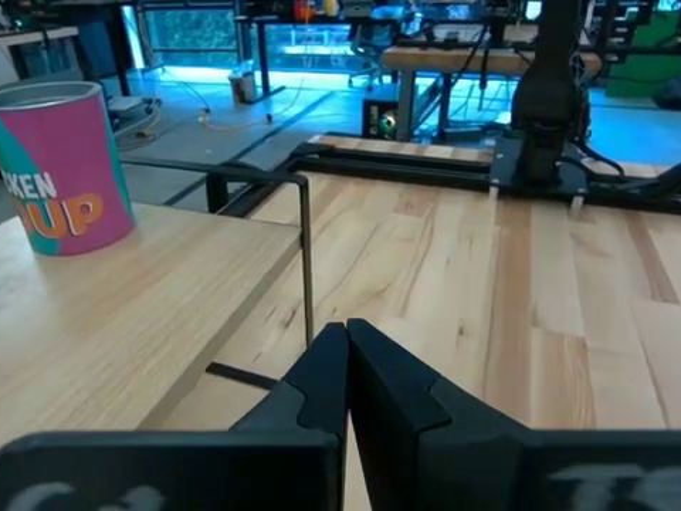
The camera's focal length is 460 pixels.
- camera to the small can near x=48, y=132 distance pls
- 22.8 centimeters
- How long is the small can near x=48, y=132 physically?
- 9.8 centimeters
